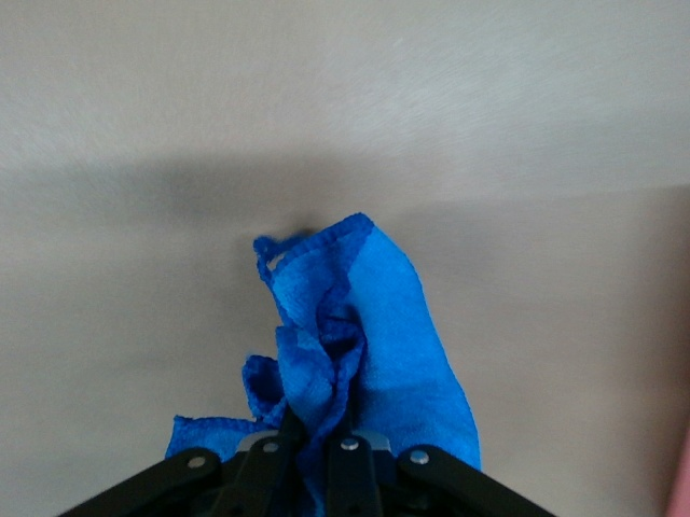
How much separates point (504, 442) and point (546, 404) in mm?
33

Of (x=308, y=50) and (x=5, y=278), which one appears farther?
(x=5, y=278)

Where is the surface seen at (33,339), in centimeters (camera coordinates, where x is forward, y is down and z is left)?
(22.3, 4.3, 16.9)

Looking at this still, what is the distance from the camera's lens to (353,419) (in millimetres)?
131

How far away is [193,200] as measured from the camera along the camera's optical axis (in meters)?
0.203

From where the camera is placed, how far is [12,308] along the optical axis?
8.57 inches

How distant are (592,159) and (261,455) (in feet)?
0.637

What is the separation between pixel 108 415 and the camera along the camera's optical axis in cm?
23.6

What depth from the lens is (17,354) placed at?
0.738 feet

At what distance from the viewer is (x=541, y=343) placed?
225 mm

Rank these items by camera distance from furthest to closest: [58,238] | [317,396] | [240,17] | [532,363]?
1. [532,363]
2. [58,238]
3. [240,17]
4. [317,396]

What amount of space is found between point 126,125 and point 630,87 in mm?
234

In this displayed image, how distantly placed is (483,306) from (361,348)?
0.108m

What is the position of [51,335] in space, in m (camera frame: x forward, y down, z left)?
(0.222, 0.041, 0.159)

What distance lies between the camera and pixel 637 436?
24.2 cm

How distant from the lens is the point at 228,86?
0.621 feet

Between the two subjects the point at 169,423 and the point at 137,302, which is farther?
the point at 169,423
